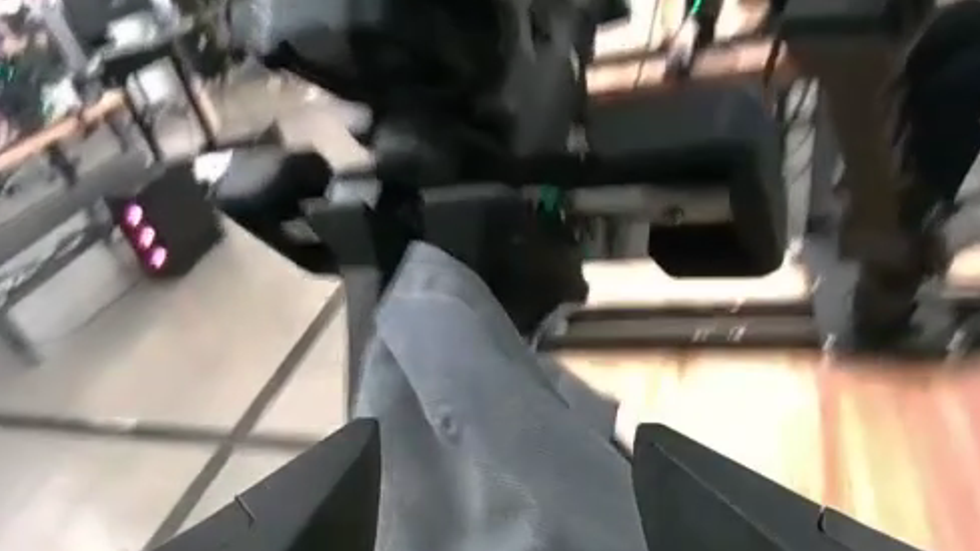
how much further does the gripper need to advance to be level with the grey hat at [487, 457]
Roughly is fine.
3 cm
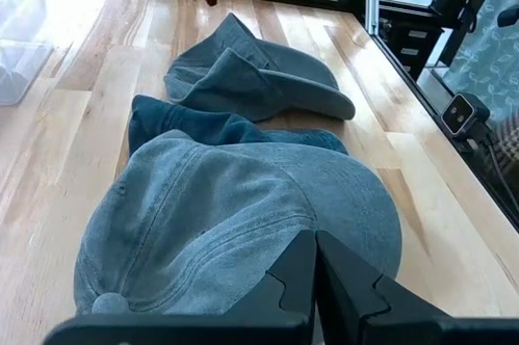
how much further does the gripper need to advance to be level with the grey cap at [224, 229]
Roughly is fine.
8 cm
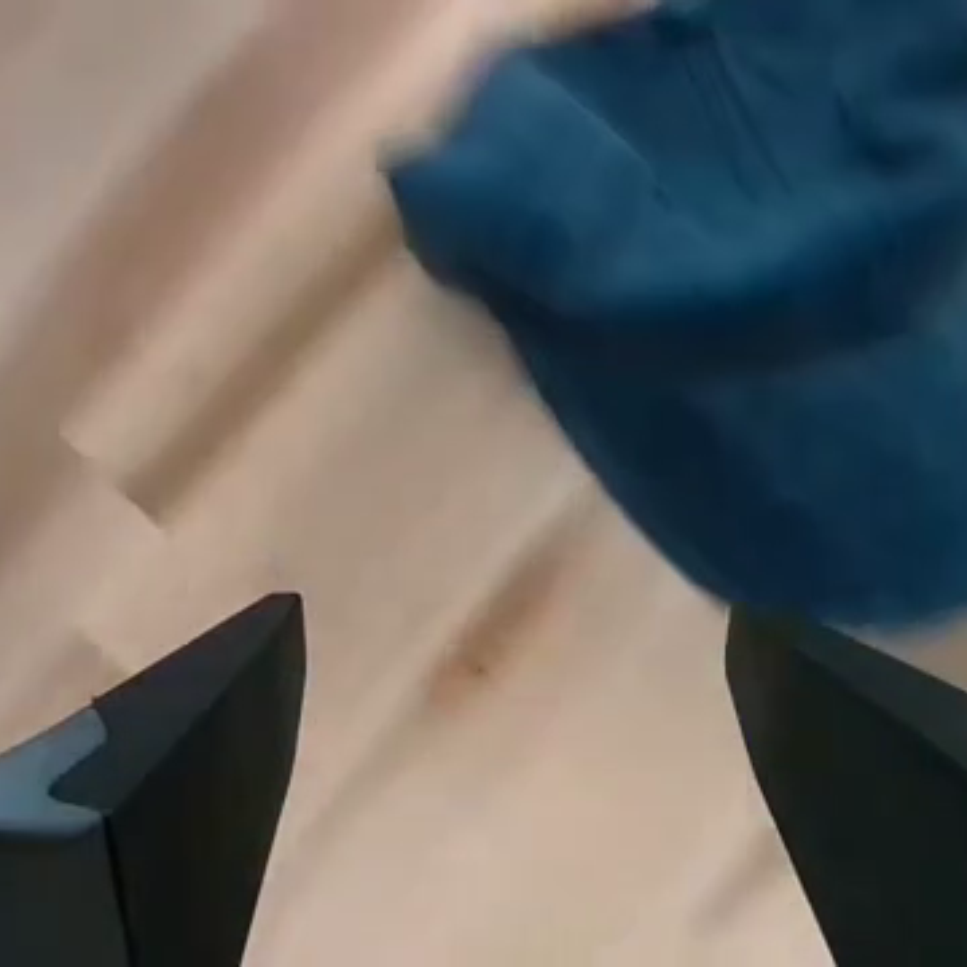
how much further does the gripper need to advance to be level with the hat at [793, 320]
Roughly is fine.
12 cm
